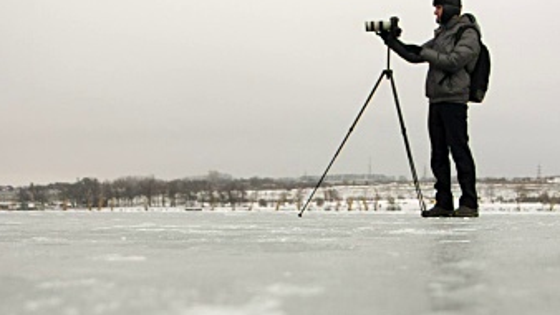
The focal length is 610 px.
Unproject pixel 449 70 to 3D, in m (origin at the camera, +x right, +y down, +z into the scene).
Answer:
(1.47, -0.76, 5.20)

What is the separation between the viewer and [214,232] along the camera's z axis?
3.87m

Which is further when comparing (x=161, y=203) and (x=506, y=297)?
(x=161, y=203)

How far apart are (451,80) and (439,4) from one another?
0.72 m

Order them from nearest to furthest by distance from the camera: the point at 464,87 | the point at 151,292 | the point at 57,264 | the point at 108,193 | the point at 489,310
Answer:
the point at 489,310
the point at 151,292
the point at 57,264
the point at 464,87
the point at 108,193

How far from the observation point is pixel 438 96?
5.33m

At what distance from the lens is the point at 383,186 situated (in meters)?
31.0

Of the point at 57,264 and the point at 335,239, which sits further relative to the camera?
the point at 335,239

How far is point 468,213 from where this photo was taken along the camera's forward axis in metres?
5.36

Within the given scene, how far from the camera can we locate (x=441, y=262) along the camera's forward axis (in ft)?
6.47

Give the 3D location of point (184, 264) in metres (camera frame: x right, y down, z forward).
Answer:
(-0.31, 0.36, 2.06)

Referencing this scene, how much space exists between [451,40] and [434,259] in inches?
144

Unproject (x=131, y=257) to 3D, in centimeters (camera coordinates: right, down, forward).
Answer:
(-54, 37, 232)

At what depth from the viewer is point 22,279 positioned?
1803 mm

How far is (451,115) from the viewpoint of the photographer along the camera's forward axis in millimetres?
5298

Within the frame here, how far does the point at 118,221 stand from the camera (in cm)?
599

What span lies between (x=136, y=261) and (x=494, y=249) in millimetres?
1400

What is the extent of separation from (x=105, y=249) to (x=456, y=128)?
3516mm

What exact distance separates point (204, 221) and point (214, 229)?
5.08ft

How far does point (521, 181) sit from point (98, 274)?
3712 cm

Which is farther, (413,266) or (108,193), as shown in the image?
(108,193)

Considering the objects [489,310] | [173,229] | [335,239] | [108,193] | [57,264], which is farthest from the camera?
[108,193]

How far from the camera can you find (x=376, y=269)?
1829 millimetres
